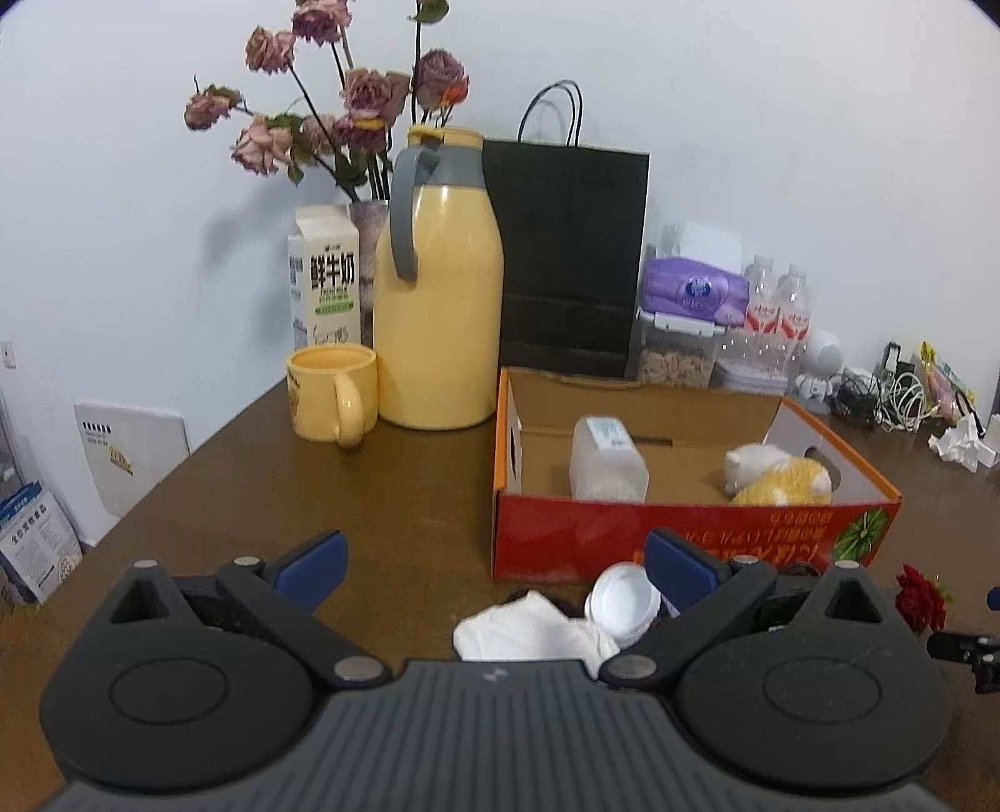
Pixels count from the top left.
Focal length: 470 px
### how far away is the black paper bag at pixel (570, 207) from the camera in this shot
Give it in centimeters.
53.2

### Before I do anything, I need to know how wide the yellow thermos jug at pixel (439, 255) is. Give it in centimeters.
13.1

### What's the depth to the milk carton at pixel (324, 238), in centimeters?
49.8

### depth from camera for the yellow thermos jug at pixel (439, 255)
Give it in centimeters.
42.3

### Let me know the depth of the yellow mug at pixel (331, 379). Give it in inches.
16.6

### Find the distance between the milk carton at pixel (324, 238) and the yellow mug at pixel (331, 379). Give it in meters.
0.198

